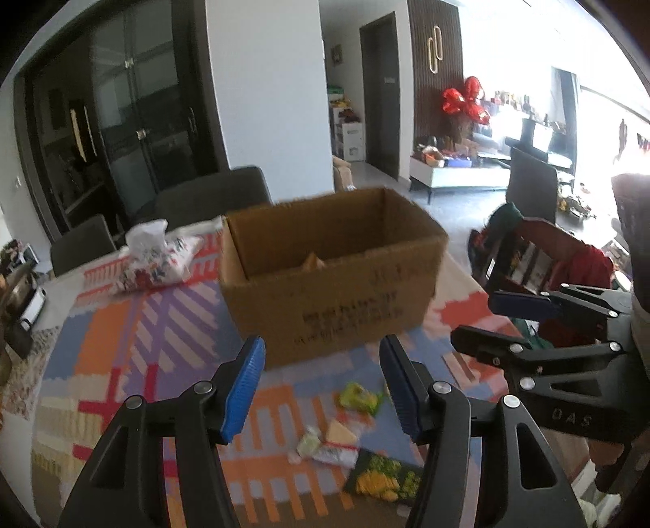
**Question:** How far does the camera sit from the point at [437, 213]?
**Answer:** ~203.1 cm

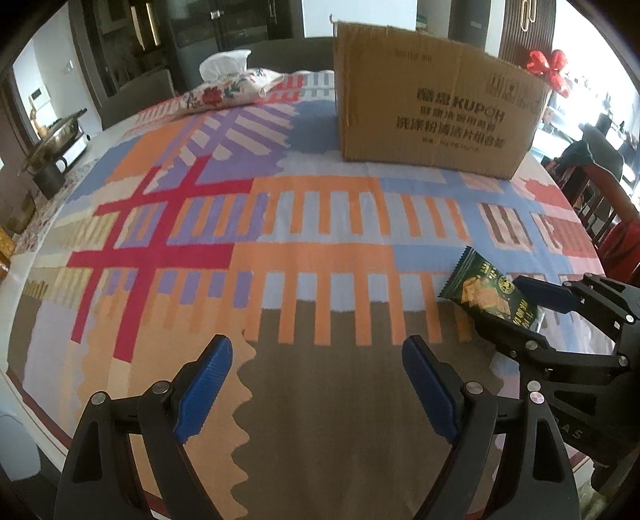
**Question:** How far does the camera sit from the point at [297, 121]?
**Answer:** ~30.6 cm

